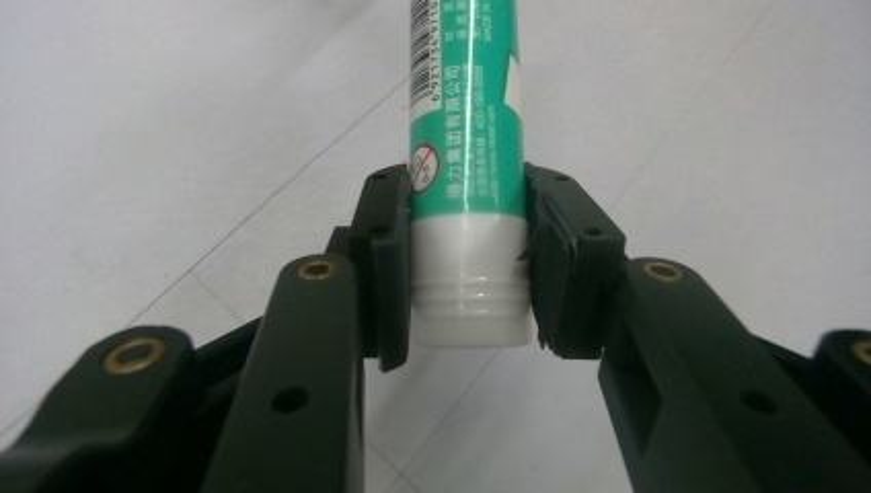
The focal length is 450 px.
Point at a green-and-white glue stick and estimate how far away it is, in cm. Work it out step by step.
Pixel: (467, 155)
Opposite edges: (410, 175), (525, 171)
Apparent size = √((525 - 410)² + (175 - 171)²) = 115 px
Real size ≈ 2.6 cm
Depth = focal length · real size / apparent size = 450 · 2.6 / 115 = 10.2 cm
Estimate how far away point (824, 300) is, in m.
0.17
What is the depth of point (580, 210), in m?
0.09
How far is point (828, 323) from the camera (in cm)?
16.6
